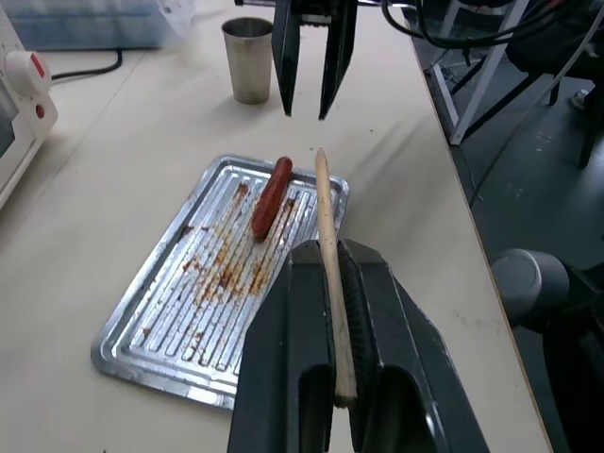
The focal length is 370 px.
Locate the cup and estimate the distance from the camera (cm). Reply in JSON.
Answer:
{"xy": [252, 60], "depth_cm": 42.4}

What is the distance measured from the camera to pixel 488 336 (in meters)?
0.270

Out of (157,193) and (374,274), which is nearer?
(374,274)

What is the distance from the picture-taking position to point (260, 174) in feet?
1.226

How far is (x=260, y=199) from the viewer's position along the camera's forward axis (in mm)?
333

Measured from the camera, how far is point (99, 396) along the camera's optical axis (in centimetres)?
23.3

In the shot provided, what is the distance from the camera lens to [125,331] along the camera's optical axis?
260 mm

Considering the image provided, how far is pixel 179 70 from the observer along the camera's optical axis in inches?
20.32

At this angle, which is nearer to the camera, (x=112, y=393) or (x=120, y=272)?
(x=112, y=393)

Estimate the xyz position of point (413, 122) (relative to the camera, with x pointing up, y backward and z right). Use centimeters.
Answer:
(12.7, -44.7, 13.6)

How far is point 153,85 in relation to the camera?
0.488 meters

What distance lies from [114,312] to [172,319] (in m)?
0.042

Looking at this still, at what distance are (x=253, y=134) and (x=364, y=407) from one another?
0.389 metres

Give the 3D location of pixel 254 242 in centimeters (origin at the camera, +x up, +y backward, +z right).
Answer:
(-1.2, -31.4, -3.9)

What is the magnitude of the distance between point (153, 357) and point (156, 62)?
0.443m

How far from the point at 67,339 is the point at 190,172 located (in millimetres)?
186

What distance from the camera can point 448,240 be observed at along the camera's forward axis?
0.328 metres

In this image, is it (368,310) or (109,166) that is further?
(109,166)
